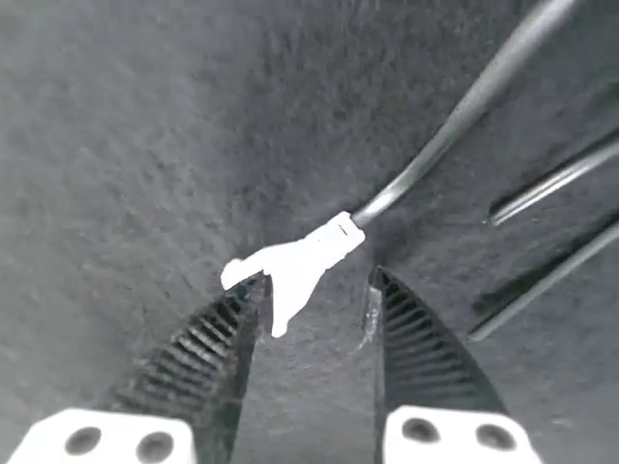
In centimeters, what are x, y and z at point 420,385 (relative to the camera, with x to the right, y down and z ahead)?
(2.3, 3.2, 8.7)

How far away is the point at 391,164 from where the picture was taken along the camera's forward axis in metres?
0.116

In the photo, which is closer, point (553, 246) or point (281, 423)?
point (553, 246)

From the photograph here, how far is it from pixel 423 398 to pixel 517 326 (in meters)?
0.075

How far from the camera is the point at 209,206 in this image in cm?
12.3

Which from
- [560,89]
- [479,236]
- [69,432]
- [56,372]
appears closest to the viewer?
[69,432]

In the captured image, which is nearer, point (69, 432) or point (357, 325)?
point (69, 432)

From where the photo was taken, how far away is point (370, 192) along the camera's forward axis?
12.0cm

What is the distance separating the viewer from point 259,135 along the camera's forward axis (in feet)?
0.370

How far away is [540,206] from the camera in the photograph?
121 millimetres

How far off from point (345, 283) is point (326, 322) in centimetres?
1.7

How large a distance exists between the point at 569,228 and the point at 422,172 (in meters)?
0.046

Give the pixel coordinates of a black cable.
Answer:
[455,120]

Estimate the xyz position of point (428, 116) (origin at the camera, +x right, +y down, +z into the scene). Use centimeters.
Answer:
(3.1, -2.7, 10.9)

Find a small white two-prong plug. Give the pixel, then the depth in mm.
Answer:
(291, 272), 128 mm

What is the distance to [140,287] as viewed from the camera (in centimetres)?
13.9

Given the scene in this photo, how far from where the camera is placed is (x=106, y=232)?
12.9 centimetres

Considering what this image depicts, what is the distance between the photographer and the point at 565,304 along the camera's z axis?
0.138 meters

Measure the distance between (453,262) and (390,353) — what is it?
4.7cm
